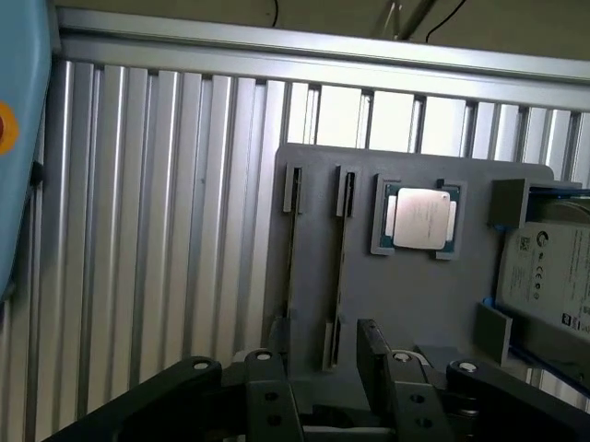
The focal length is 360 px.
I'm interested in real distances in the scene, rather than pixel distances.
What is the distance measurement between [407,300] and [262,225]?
0.124 m

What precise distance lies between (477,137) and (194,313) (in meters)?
0.257

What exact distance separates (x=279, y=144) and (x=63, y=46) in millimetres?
178

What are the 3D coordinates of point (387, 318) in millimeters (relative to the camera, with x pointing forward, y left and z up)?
(275, -71, -71)

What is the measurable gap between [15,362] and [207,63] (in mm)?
278

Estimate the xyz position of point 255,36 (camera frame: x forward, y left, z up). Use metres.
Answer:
(0.267, 0.028, 0.140)

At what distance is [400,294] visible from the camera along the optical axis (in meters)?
0.273

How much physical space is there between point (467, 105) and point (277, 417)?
27.6 cm

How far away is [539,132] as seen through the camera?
0.275 m

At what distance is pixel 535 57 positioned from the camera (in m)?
0.272

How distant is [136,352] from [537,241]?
300 millimetres

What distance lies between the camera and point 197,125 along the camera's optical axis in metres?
0.275

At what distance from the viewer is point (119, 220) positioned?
27.9 cm

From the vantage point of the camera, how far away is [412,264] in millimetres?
272

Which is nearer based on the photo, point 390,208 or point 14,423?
point 390,208

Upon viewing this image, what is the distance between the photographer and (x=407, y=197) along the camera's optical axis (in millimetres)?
255

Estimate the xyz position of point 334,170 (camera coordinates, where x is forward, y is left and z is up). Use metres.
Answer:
(0.267, -0.029, 0.040)

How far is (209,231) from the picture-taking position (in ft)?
0.917

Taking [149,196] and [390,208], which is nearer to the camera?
[390,208]

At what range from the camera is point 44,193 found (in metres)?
0.276

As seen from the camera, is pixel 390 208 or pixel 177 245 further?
pixel 177 245
